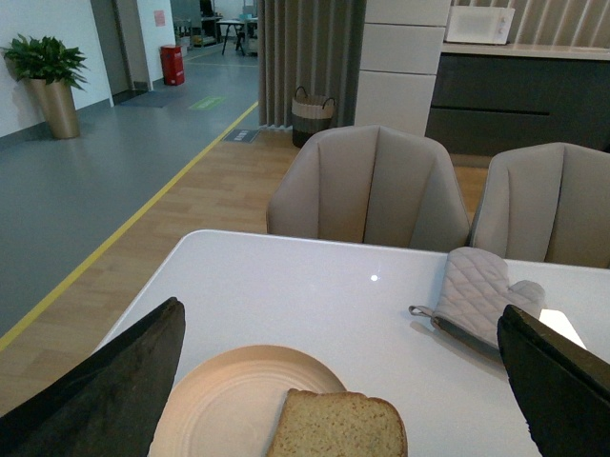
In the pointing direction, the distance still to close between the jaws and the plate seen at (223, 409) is 21 cm.
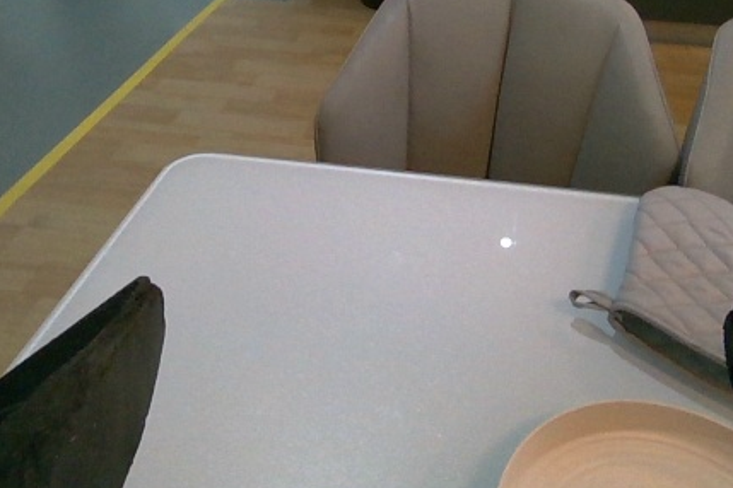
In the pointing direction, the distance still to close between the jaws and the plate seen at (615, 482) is 21 cm.
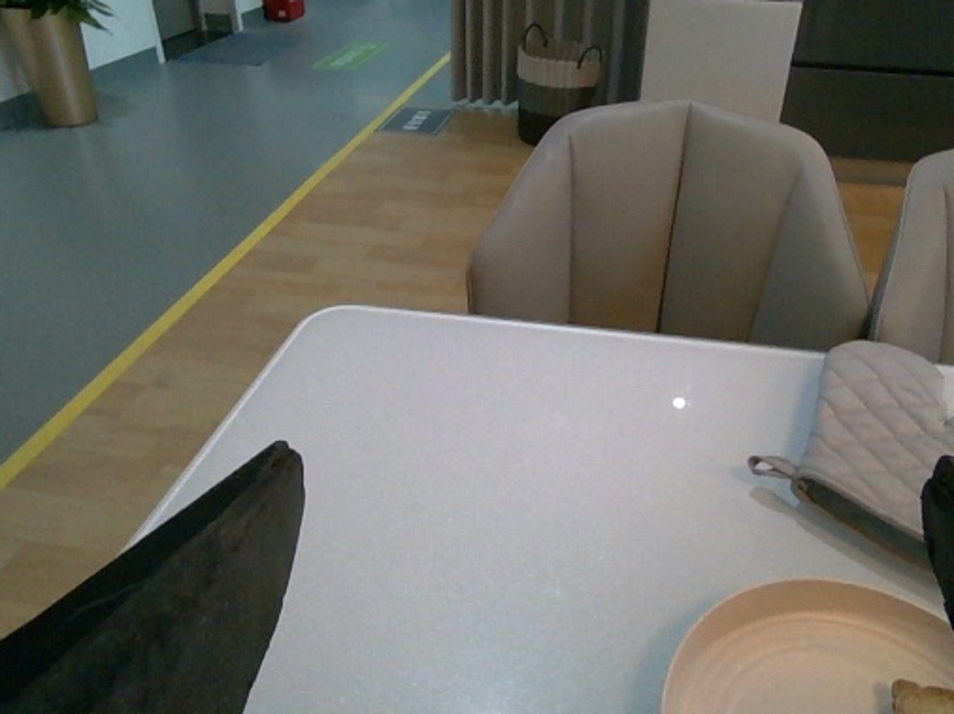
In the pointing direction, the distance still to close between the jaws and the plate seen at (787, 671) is 20 cm.
